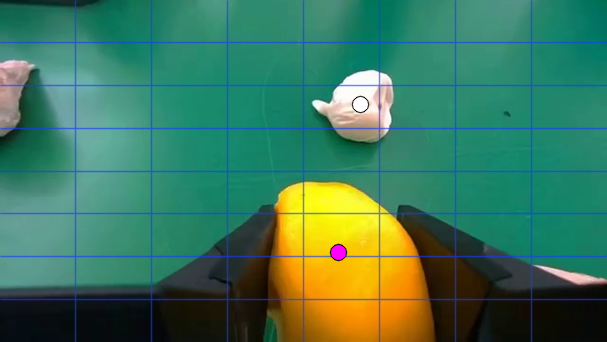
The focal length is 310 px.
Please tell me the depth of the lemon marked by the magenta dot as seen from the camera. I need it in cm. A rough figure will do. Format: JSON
{"answer_cm": 8}

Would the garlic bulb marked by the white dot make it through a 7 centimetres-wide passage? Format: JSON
{"answer": true}

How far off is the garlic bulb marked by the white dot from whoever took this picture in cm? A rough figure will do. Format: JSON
{"answer_cm": 14}

